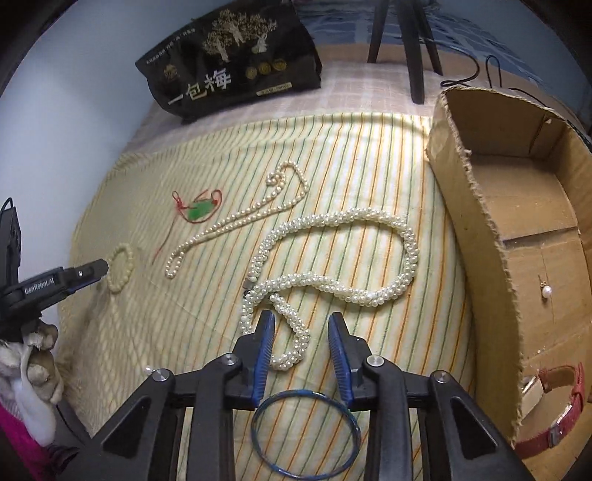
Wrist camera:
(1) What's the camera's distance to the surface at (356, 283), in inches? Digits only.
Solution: 5.3
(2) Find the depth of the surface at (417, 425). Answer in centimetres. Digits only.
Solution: 9.3
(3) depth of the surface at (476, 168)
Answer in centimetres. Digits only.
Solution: 12.7
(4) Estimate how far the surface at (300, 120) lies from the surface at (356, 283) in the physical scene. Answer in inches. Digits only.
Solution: 6.6
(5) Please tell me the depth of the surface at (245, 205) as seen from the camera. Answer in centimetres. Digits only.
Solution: 18.2
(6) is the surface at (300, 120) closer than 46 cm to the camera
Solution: yes
